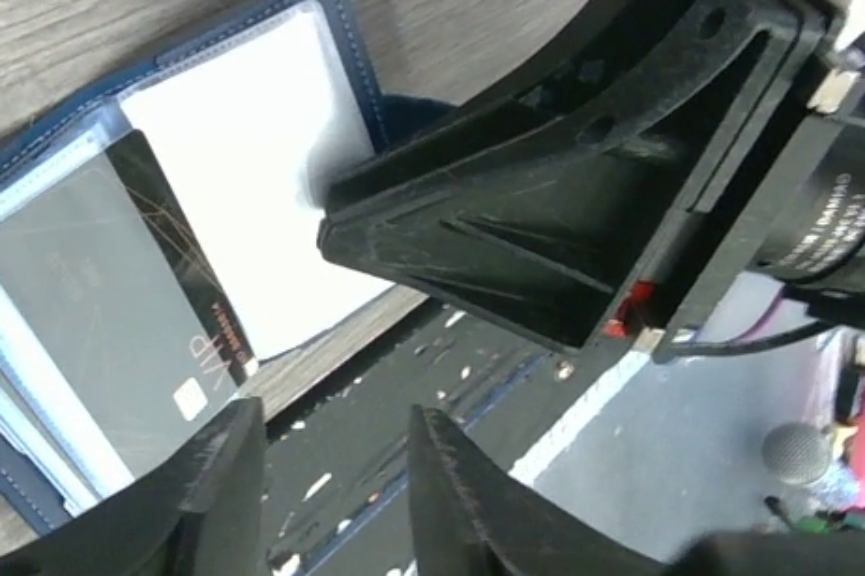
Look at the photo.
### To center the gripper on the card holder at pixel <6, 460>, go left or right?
left

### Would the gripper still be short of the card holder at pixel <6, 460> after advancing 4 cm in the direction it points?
no

